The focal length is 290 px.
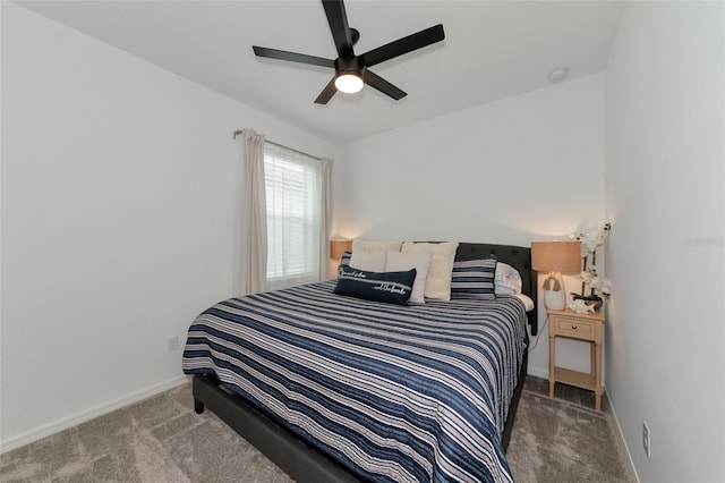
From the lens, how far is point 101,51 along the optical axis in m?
2.07

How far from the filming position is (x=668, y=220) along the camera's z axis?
1.09 meters

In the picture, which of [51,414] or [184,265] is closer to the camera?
[51,414]

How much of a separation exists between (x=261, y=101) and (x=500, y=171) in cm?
251

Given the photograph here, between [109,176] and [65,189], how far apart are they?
0.87 ft

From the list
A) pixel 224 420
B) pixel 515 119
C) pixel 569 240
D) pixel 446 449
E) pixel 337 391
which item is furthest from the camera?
pixel 515 119

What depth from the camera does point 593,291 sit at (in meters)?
2.33

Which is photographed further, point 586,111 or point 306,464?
point 586,111

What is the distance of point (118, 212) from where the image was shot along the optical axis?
84.4 inches

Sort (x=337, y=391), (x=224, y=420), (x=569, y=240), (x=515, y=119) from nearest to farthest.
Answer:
(x=337, y=391), (x=224, y=420), (x=569, y=240), (x=515, y=119)

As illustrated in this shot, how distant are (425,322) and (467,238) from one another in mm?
1710

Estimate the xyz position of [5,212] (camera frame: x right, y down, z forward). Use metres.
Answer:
(-2.10, -0.17, 1.69)

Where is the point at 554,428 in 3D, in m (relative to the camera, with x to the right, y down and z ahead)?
(1.24, 1.20, 1.86)

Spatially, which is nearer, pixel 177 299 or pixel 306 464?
pixel 306 464

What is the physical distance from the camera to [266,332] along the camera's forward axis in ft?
5.15

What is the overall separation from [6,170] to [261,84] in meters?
1.80

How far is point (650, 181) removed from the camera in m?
1.28

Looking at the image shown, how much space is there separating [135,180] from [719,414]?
3.20 m

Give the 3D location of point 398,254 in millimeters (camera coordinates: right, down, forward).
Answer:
(308, 112, 2484)

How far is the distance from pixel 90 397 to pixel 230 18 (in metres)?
2.73

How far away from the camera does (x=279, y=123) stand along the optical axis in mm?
3318

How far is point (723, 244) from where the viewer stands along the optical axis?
0.74 m

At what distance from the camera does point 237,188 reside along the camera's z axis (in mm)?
2877
